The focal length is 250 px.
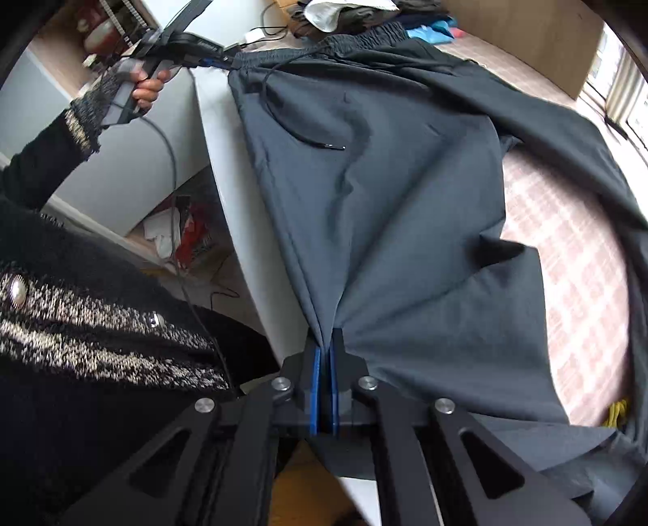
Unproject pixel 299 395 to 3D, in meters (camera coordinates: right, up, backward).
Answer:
(-0.008, -0.043, -0.078)

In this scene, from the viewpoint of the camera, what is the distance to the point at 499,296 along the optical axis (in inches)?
5.68

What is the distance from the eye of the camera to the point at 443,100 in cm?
20.3

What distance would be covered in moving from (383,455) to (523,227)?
0.241 m

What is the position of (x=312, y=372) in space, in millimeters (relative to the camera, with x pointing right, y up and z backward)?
(-4, -39, -90)

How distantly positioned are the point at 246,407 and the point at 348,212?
14.0cm

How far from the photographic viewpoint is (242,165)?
9.57 inches

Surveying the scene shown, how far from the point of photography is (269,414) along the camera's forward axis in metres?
0.065

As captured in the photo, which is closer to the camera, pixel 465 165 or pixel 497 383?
pixel 497 383

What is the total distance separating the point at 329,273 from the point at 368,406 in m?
0.085

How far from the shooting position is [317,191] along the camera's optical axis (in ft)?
0.586

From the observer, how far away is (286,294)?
0.187m

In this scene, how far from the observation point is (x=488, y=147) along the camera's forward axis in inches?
6.90

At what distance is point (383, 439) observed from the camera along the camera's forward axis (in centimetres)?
5.4

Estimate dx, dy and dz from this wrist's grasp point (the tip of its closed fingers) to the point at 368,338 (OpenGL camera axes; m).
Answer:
(0.025, -0.002, -0.008)

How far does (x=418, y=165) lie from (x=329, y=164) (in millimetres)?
75

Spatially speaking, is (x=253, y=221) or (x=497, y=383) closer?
(x=497, y=383)

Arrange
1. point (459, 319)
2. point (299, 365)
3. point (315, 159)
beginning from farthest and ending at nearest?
point (315, 159) > point (459, 319) > point (299, 365)

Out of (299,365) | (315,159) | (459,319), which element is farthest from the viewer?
(315,159)

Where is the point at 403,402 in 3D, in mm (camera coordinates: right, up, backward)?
(25, -42, -69)

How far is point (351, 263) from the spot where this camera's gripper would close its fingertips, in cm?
5.1

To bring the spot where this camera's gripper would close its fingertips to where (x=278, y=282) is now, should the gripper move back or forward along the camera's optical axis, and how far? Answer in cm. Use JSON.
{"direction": "forward", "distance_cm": 6.2}

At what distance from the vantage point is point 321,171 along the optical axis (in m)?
0.190

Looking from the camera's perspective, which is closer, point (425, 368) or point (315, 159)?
point (425, 368)

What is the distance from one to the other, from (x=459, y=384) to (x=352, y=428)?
0.318 ft

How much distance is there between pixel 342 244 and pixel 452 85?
234mm

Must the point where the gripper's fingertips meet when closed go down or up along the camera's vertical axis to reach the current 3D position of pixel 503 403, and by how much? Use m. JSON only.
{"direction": "down", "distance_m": 0.051}
